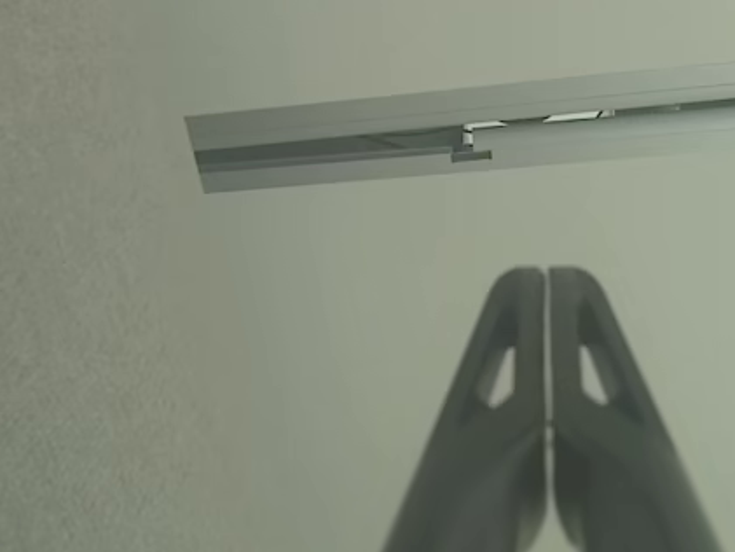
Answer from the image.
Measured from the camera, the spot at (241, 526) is 43.5 centimetres away.
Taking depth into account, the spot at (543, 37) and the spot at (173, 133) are 37.7 centimetres apart.
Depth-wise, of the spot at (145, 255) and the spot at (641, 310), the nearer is the spot at (145, 255).
